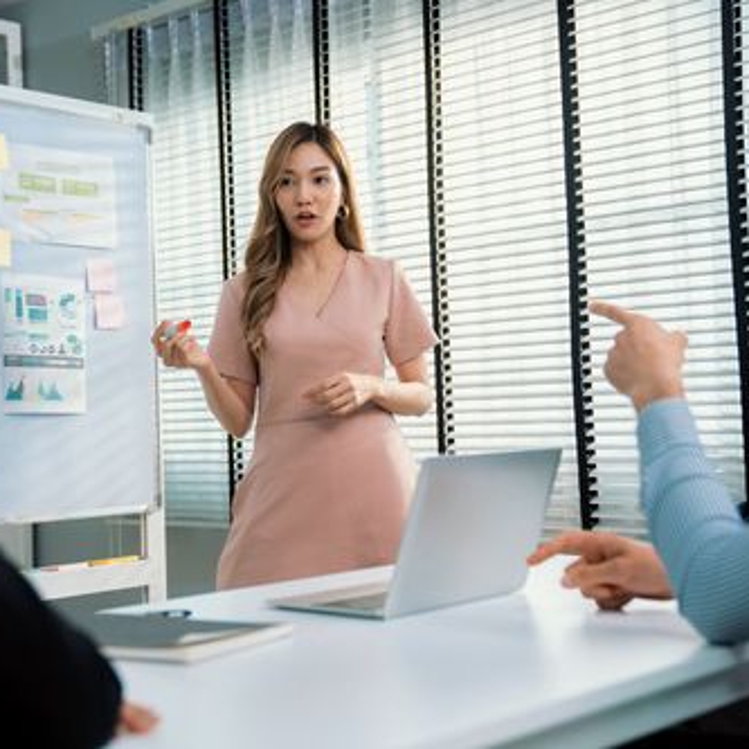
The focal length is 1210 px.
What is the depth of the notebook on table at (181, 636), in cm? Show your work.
Edge pixels: (74, 620), (286, 632)
Physical span: about 22.8 cm
Span in the image = sqrt((286 - 74)^2 + (632 - 620)^2) = 212 px
Distance = focal length * physical span / span in the image = 1210 * 22.8 / 212 = 130.1 cm
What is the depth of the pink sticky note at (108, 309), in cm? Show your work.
Edge pixels: (108, 293), (108, 330)
Physical span: about 9.9 cm
Span in the image = 330 - 293 = 37 px
Distance = focal length * physical span / span in the image = 1210 * 9.9 / 37 = 323.8 cm
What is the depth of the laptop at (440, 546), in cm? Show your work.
Edge pixels: (271, 604), (534, 551)
Physical span: about 33.4 cm
Span in the image = sqrt((534 - 271)^2 + (604 - 551)^2) = 268 px
Distance = focal length * physical span / span in the image = 1210 * 33.4 / 268 = 150.8 cm
